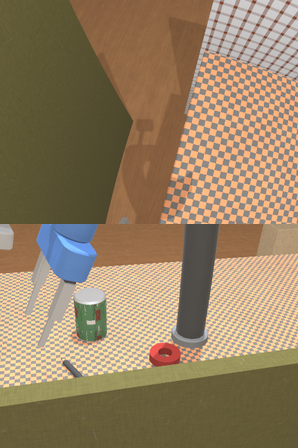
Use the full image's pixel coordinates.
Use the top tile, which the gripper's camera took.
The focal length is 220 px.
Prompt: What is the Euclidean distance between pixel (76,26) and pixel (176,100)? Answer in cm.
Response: I get 86.8 centimetres.

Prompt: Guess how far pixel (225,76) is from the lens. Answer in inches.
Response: That's 14.3 inches.

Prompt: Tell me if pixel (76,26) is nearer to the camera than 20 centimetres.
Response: no

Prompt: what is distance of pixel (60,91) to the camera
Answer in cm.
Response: 45.1 centimetres, roughly.

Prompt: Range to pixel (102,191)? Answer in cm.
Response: Estimated at 91.9 centimetres.

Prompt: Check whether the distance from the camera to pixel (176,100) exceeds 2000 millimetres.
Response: no

